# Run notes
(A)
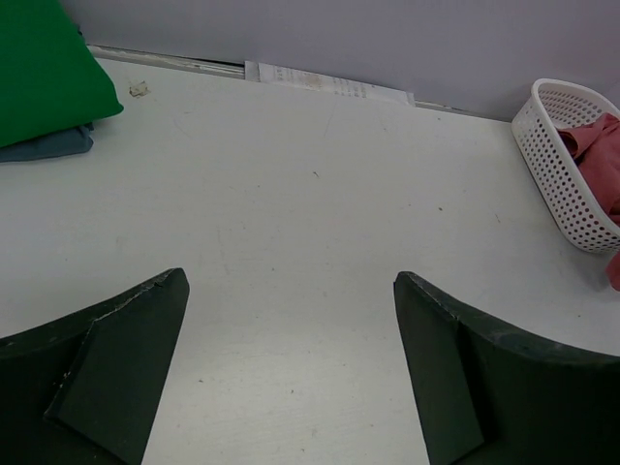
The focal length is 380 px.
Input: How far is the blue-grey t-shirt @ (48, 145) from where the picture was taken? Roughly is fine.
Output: 41 cm
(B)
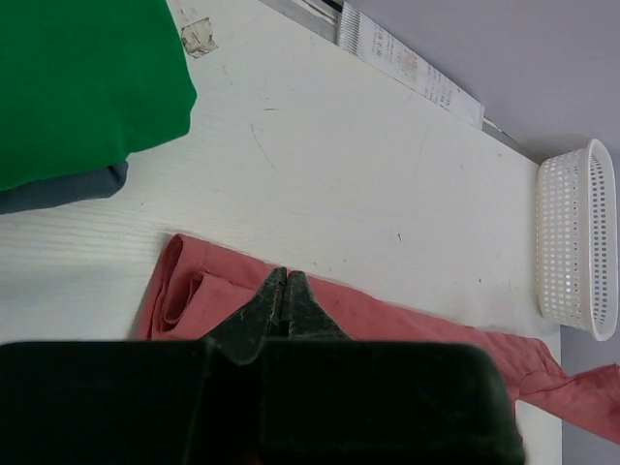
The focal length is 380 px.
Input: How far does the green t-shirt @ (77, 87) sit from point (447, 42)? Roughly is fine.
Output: 41 cm
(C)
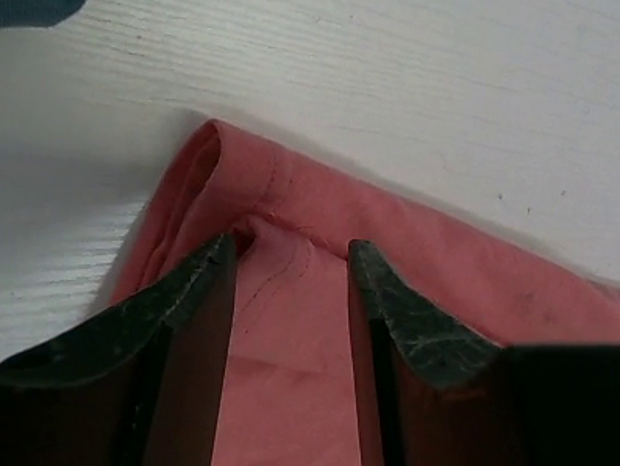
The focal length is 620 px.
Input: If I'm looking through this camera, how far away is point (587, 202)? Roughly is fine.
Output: 27 cm
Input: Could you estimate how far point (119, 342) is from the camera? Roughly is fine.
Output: 9 cm
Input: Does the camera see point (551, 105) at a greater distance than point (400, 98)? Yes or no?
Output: yes
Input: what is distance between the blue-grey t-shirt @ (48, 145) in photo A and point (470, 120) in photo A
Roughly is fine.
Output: 69 cm
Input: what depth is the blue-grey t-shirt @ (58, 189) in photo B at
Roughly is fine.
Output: 18 cm
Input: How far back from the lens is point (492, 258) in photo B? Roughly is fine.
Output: 56 cm
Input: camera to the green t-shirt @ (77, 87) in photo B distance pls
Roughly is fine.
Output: 16 cm
